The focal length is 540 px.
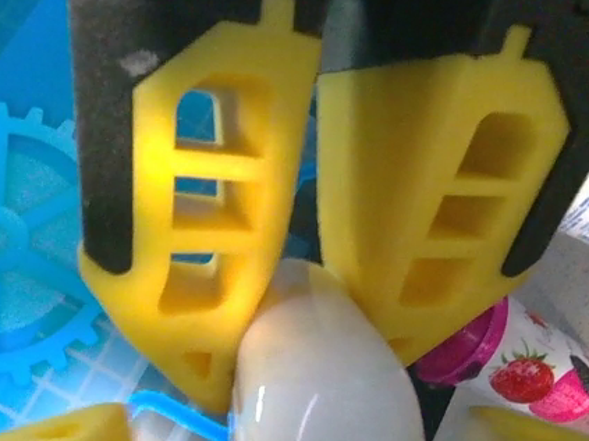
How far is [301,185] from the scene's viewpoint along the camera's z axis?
1.929 feet

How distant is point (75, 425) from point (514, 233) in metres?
0.072

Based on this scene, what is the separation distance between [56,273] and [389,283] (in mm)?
507

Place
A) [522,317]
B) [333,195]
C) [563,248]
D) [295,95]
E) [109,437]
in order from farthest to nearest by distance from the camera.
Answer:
[563,248] > [522,317] > [333,195] > [109,437] > [295,95]

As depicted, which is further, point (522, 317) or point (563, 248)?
point (563, 248)

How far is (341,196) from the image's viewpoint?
99mm

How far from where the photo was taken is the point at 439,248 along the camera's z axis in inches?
3.11

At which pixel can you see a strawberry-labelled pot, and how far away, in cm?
(525, 370), 35.1 cm

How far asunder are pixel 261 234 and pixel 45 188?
0.512m

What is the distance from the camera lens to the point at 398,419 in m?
0.065

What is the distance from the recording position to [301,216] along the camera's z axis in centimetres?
58.2

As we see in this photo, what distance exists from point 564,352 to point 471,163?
33.9 cm

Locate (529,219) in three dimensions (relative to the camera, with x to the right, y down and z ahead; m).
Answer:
(0.034, 0.000, 0.078)

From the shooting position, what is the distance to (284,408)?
0.212 feet

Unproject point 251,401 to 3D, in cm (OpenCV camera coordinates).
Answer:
(-0.5, 2.3, 6.8)

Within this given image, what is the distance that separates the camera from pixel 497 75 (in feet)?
0.215

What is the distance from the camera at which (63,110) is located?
1.695 ft

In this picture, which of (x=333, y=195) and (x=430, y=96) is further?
(x=333, y=195)
